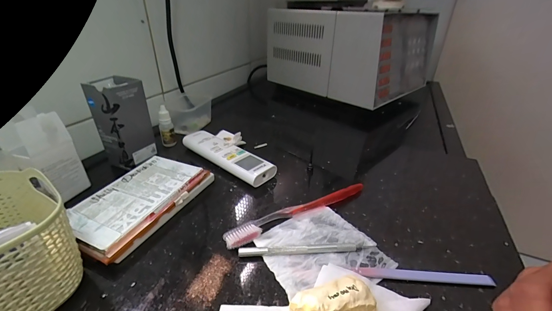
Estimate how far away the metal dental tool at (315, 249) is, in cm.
25.9
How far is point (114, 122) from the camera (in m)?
0.378
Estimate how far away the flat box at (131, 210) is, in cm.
30.9
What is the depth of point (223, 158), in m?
0.396
